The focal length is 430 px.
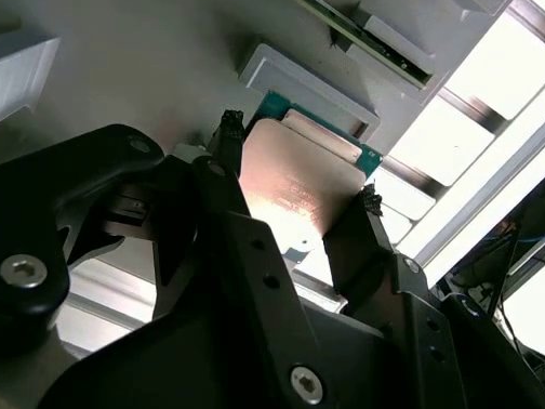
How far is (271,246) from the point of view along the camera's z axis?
3.46 inches

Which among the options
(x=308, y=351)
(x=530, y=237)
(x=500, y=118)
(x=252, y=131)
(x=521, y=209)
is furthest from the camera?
(x=521, y=209)

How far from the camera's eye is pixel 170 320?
71 millimetres

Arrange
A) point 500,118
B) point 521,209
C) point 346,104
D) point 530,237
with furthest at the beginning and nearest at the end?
point 521,209
point 530,237
point 500,118
point 346,104

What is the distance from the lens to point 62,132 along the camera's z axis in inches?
7.23

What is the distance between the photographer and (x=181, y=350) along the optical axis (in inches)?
2.61

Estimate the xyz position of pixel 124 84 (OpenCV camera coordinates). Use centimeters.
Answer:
(-6.1, -4.9, 17.4)

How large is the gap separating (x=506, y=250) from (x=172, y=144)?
1119mm

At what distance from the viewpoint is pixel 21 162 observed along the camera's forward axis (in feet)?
0.268

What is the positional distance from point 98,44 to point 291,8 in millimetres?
76

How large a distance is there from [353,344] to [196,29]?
13.2 cm

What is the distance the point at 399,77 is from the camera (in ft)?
0.535

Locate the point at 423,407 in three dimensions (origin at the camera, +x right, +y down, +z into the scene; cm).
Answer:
(2.4, 3.3, 6.9)

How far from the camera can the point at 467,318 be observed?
10.5 cm

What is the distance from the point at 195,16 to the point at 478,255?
4.103 feet

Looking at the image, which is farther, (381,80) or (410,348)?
(381,80)

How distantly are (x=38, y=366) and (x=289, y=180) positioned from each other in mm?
96

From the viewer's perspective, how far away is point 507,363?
94mm

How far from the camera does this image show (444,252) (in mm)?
231

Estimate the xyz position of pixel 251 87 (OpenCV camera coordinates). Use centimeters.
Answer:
(-0.8, -4.5, 16.6)

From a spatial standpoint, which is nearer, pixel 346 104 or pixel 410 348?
pixel 410 348

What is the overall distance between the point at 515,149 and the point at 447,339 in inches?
5.76

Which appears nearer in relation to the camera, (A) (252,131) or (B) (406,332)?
(B) (406,332)
